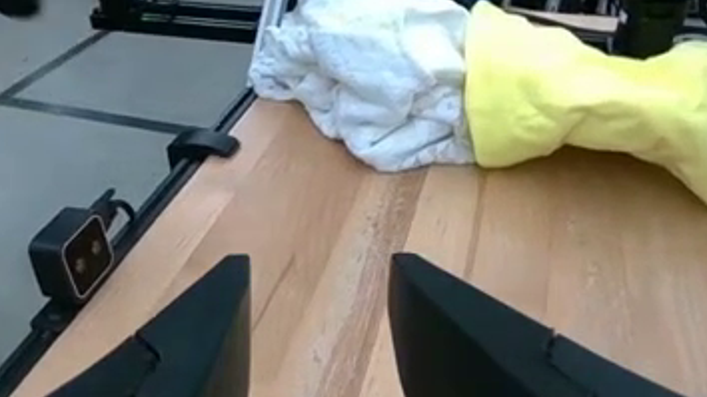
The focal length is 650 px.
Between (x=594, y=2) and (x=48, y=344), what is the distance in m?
2.146

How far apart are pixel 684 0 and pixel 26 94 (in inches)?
94.23

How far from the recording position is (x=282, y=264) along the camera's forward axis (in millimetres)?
445

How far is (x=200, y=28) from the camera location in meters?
0.771

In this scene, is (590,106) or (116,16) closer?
(590,106)

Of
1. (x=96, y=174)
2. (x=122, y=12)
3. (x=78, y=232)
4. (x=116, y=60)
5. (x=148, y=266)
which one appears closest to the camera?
(x=78, y=232)

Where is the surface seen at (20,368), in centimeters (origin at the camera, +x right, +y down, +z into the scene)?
(-19.6, 10.1, 36.0)

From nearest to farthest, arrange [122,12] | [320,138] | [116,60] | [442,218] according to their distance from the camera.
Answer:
[442,218] < [320,138] < [122,12] < [116,60]

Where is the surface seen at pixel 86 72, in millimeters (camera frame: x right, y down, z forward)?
(-1130, -533, 2581)

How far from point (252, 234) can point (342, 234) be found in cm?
6.5

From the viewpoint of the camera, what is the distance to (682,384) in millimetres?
381

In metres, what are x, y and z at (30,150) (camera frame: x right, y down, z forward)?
(-1.106, -0.162, 2.071)

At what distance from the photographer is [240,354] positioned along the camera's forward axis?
8.5cm

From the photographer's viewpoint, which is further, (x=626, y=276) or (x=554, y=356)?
(x=626, y=276)

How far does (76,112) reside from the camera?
2.282 m

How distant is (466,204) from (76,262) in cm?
28.7

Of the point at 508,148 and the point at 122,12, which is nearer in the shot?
the point at 508,148

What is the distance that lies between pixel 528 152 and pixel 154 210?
294 millimetres

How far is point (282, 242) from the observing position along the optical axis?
46.5 centimetres

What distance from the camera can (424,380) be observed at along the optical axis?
9.1 cm

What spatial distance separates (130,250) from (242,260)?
0.379 m

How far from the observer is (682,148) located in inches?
18.82

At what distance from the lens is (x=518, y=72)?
52.3 cm
